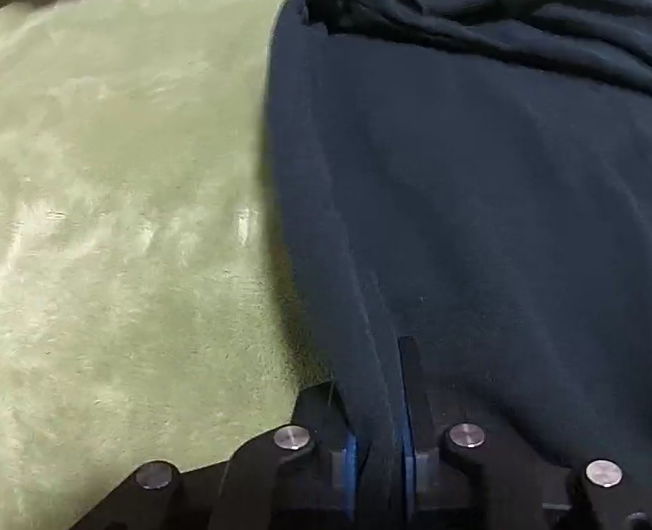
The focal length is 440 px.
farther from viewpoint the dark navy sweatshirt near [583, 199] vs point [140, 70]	point [140, 70]
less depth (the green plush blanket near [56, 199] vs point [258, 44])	green plush blanket near [56, 199]
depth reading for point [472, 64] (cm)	22.9
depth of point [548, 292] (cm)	13.9
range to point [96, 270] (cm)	14.6
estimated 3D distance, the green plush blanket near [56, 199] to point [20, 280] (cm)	4.2
